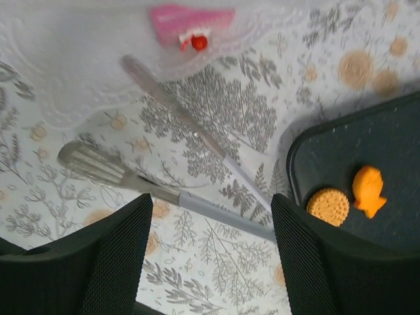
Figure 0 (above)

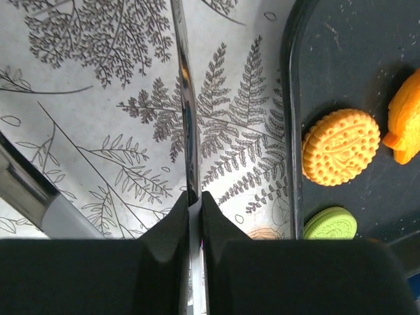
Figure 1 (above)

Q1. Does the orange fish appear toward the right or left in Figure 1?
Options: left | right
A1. right

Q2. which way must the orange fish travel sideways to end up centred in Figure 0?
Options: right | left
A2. left

